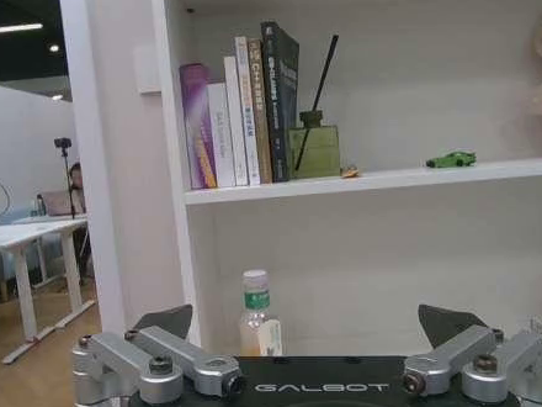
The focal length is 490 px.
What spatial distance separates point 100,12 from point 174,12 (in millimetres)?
267

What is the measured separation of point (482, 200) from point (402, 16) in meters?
0.400

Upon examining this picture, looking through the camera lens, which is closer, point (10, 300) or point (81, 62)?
point (81, 62)

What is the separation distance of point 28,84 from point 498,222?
20.969ft

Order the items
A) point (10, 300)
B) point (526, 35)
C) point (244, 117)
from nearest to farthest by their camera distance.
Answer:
point (244, 117)
point (526, 35)
point (10, 300)

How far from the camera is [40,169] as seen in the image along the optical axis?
571.6 cm

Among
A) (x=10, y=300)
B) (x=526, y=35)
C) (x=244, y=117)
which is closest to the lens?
(x=244, y=117)

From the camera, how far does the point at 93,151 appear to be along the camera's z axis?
3.273 feet

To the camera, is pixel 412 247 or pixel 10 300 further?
pixel 10 300

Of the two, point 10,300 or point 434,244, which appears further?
point 10,300

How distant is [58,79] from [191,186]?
601.6 cm

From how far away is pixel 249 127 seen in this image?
0.792 metres

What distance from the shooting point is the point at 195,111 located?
799 mm

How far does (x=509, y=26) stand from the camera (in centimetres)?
93.3

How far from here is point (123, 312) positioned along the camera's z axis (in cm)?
103.1

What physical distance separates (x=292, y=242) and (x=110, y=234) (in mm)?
380

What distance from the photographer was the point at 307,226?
996 mm

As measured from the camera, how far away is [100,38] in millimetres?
980

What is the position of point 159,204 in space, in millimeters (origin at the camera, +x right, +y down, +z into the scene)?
(-231, 2, 1011)

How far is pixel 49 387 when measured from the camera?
2614 mm

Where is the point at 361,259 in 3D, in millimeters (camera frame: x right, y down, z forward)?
(188, 116, 999)

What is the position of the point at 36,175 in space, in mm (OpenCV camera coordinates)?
(-2719, -321, 5658)

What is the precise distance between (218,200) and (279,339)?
0.252m
